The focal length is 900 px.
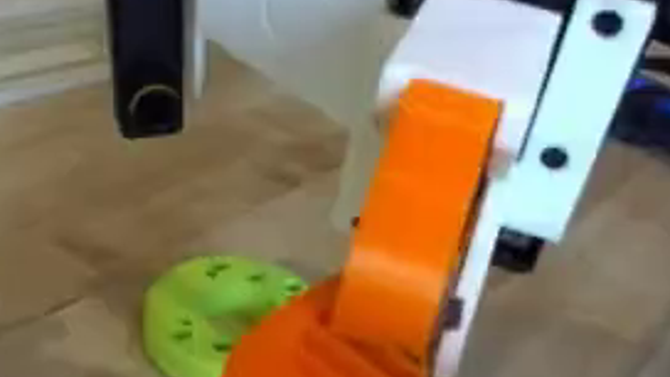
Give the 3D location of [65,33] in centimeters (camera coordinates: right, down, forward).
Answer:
(-18.1, -10.3, 60.8)

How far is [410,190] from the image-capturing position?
0.529 ft

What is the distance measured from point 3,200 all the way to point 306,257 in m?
0.17

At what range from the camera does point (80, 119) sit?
1.901 feet

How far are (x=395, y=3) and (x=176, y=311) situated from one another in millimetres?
204

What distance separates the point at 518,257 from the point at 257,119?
0.38m

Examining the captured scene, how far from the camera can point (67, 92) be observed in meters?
0.61

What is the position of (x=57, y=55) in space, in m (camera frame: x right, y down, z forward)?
(-0.185, -0.088, 0.604)

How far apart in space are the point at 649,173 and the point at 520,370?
11.30 inches

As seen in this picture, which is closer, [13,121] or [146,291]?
[146,291]

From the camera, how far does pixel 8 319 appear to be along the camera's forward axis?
40.6 centimetres

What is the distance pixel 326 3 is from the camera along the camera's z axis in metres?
0.28

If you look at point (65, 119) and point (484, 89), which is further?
point (65, 119)

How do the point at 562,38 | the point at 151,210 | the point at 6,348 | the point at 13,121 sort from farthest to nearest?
the point at 13,121 → the point at 151,210 → the point at 6,348 → the point at 562,38

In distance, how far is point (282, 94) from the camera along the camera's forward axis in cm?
67.1

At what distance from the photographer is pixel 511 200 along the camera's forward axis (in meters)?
0.25

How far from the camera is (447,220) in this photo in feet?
0.51
